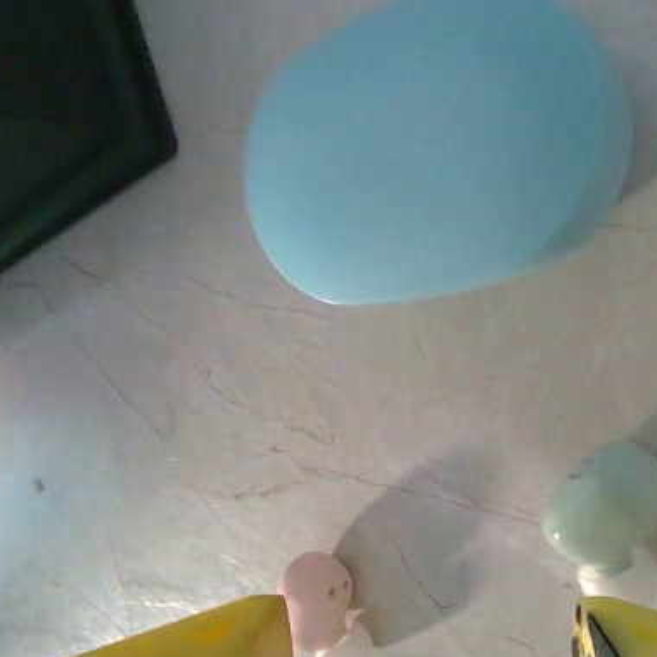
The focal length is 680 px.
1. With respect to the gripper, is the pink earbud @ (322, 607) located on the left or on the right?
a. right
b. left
b
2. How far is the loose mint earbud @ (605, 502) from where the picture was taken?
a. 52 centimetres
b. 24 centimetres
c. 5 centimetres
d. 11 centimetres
d
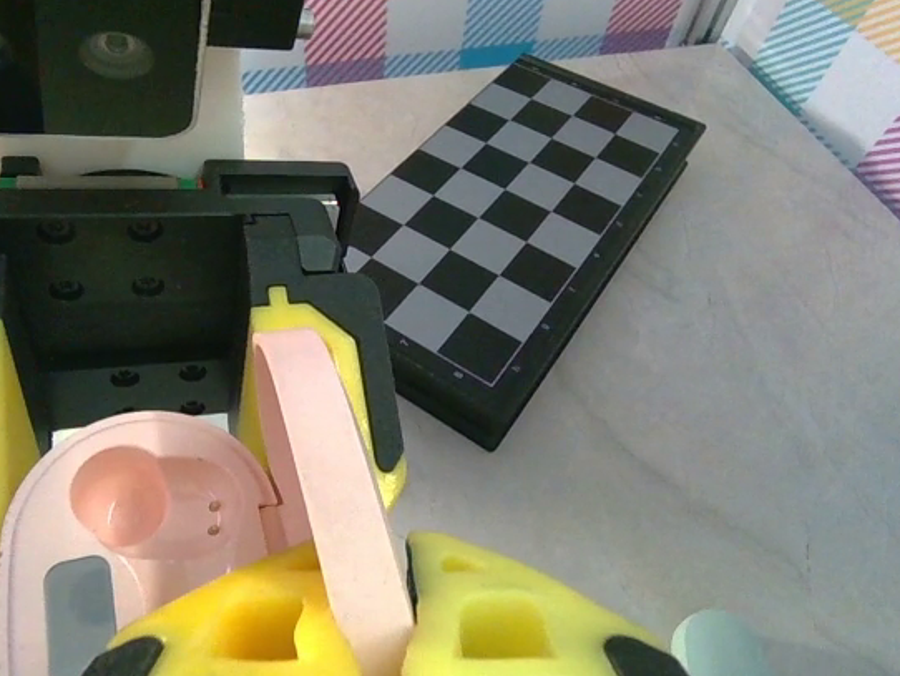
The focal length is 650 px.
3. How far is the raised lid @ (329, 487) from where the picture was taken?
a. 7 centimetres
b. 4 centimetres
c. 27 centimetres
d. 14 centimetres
a
